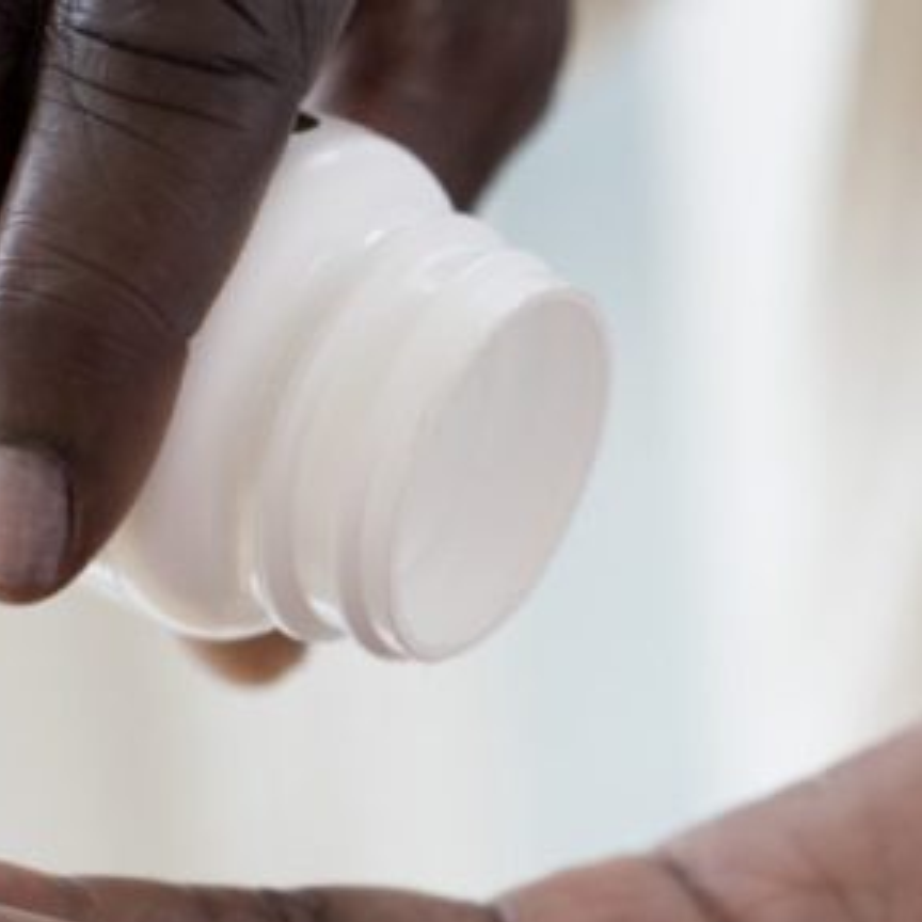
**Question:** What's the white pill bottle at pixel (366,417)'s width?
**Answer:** About 3.7 cm across.

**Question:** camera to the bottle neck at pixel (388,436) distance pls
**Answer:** About 33.6 cm from the camera.

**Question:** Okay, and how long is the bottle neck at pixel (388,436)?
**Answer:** 3.6 cm or so.

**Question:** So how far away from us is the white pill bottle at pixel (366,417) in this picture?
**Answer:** The depth is 33.7 cm.

